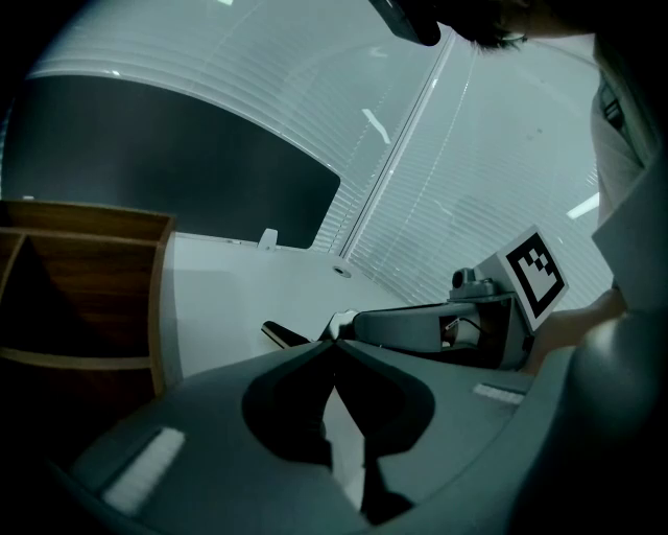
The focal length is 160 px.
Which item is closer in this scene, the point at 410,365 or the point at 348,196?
the point at 410,365

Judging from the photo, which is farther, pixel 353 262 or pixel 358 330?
pixel 353 262

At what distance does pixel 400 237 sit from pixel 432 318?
522 millimetres

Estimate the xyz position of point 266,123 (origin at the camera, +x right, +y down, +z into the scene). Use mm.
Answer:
(-150, -321, 273)

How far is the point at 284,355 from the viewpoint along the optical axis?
7.3 centimetres

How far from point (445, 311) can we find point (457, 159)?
0.656 metres

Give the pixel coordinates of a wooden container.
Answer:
(84, 302)

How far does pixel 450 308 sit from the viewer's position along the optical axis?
0.301ft

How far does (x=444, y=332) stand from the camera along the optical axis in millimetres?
92

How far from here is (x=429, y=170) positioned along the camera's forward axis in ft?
1.613

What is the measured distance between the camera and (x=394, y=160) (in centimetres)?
55.0

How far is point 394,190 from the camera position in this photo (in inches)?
22.43

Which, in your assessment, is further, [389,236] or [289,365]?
[389,236]

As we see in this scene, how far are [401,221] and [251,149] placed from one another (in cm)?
52.6

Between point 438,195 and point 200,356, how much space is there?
28.33 inches

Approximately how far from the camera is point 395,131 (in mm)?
517

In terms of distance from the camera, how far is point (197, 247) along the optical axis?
10.17 inches

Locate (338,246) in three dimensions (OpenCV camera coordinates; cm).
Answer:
(2.6, -7.7, 65.0)
